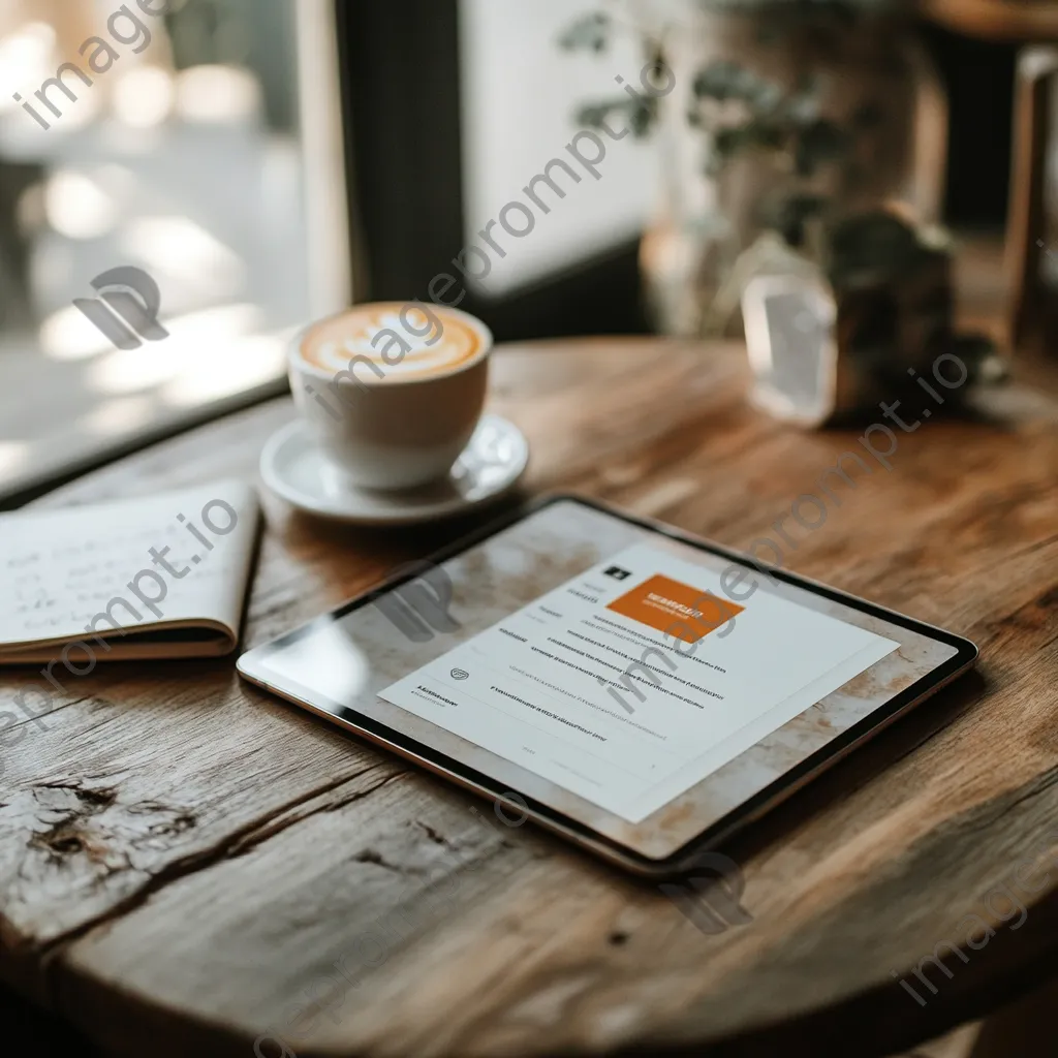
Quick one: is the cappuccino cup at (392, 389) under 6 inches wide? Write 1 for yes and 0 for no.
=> 1
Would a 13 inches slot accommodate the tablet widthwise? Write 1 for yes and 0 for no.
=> 1
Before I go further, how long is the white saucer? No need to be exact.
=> I'd guess 5 inches.
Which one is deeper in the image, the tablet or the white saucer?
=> The white saucer is the farther one.
